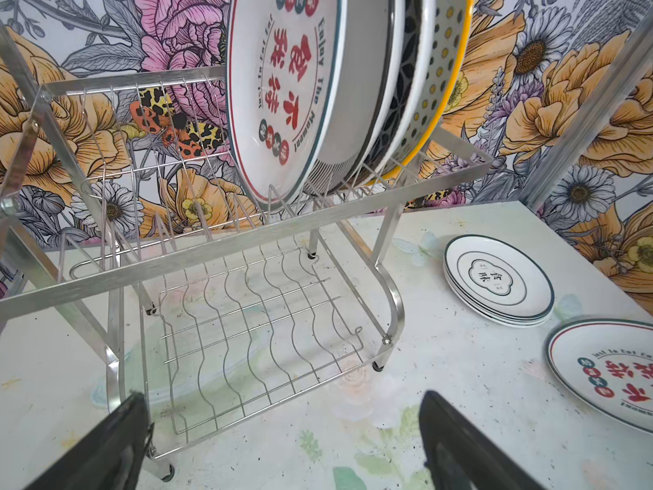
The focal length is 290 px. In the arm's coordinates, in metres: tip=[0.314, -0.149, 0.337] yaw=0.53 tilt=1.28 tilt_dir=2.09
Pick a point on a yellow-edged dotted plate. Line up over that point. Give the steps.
Yellow-edged dotted plate: at (444, 66)
Spot straight below the gripper: below the image
Error right in the image ~ 0.091 m
Error up in the image ~ 0.151 m
Image right, in the arm's axes = (cos(yaw), sin(yaw)) = (cos(0.53), sin(0.53)) = (0.863, 0.506)
Image up, in the arm's axes = (-sin(yaw), cos(yaw)) = (-0.506, 0.863)
Move = error right * image right + error up * image up = 0.091 * (0.863, 0.506) + 0.151 * (-0.506, 0.863) = (0.002, 0.176) m
New position = tip + move = (0.314, -0.149) + (0.002, 0.176) = (0.316, 0.027) m
Distance to move = sqrt(0.002**2 + 0.176**2) = 0.176 m
Lined up to begin with (within 0.02 m)? 0.176 >= 0.02, so no
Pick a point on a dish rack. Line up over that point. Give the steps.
Dish rack: at (196, 254)
Spot straight below the gripper: below the image
Error right in the image ~ -0.043 m
Error up in the image ~ 0.068 m
Image right, in the arm's axes = (cos(yaw), sin(yaw)) = (cos(0.53), sin(0.53)) = (0.863, 0.506)
Image up, in the arm's axes = (-sin(yaw), cos(yaw)) = (-0.506, 0.863)
Move = error right * image right + error up * image up = -0.043 * (0.863, 0.506) + 0.068 * (-0.506, 0.863) = (-0.072, 0.037) m
New position = tip + move = (0.314, -0.149) + (-0.072, 0.037) = (0.242, -0.112) m
Distance to move = sqrt((-0.072)**2 + 0.037**2) = 0.081 m
Lined up to begin with (within 0.02 m)? 0.081 >= 0.02, so no
